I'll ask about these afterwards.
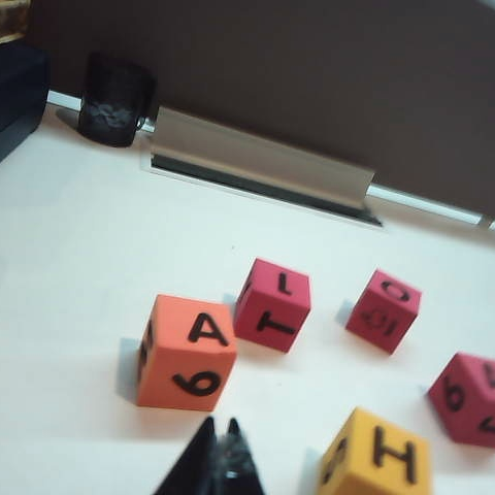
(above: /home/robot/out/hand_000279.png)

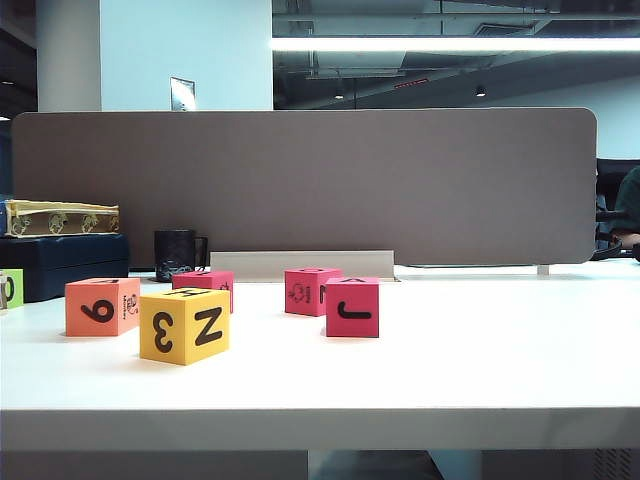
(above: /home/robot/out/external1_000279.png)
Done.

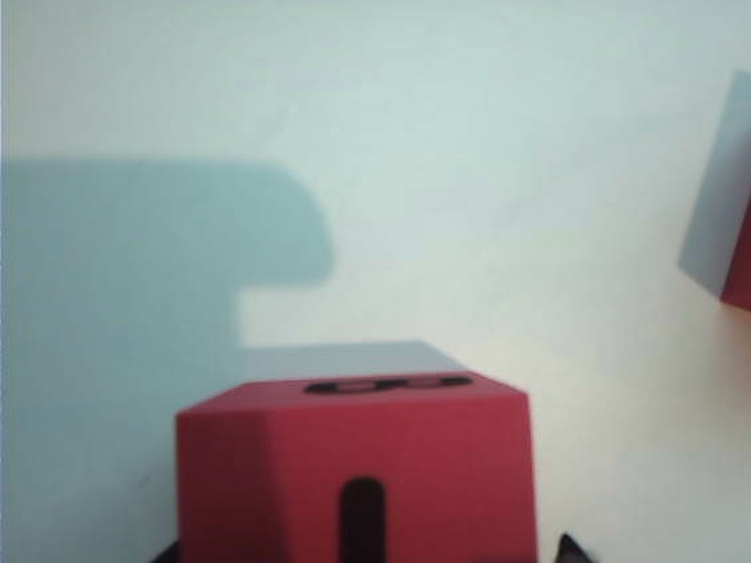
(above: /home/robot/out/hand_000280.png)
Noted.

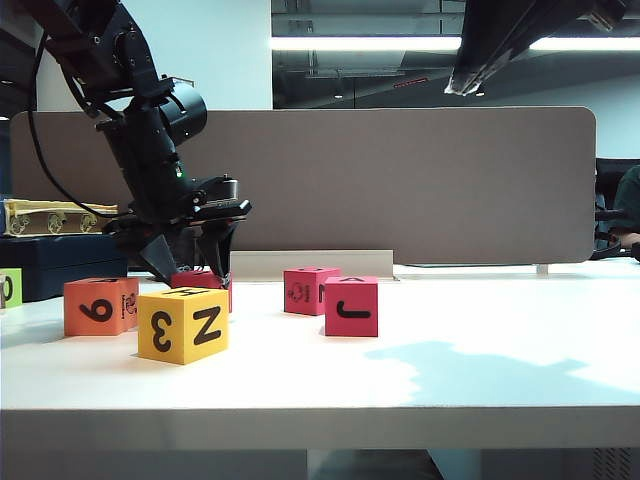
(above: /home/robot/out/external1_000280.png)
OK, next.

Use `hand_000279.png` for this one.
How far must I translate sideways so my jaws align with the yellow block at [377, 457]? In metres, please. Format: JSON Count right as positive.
{"right_m": 0.070}
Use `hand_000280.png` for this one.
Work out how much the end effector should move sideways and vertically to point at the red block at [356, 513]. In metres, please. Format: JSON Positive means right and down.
{"right_m": -0.002, "down_m": -0.015}
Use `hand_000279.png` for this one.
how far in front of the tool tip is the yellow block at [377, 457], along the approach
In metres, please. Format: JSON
{"value_m": 0.108}
